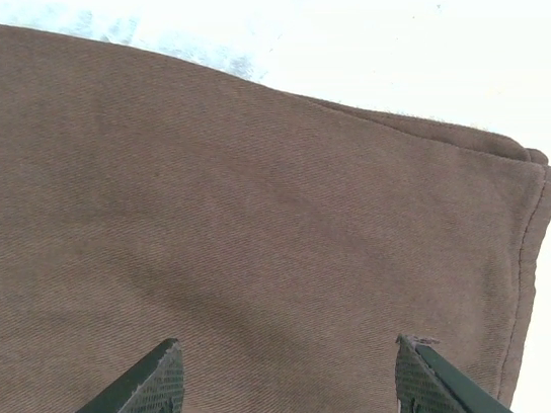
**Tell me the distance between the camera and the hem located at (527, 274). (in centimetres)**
24

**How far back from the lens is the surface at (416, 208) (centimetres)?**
22

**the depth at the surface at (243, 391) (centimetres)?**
19

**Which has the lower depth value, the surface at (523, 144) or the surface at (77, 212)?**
surface at (77, 212)

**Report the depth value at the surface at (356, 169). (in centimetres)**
21

